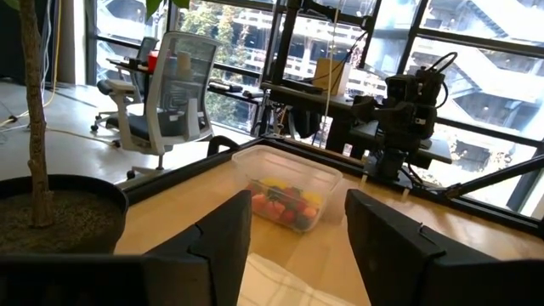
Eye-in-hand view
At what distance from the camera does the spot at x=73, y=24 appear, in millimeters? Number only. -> 3758
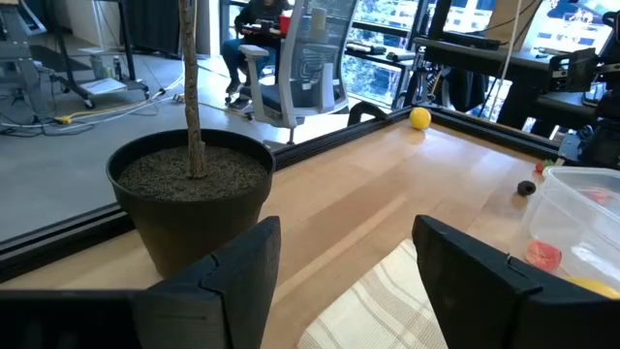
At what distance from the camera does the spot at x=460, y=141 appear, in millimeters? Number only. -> 647
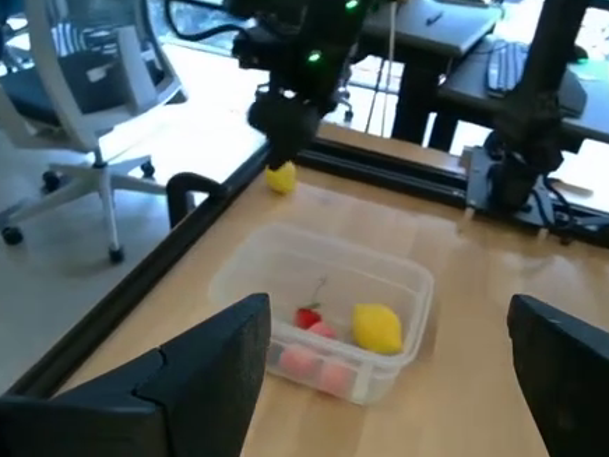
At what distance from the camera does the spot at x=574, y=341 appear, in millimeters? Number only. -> 74
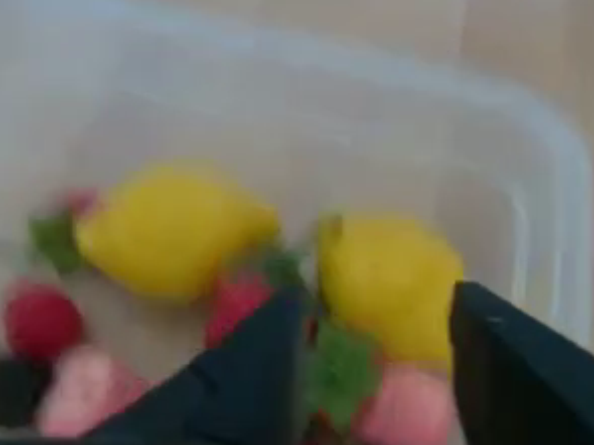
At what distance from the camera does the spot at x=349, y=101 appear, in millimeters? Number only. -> 266
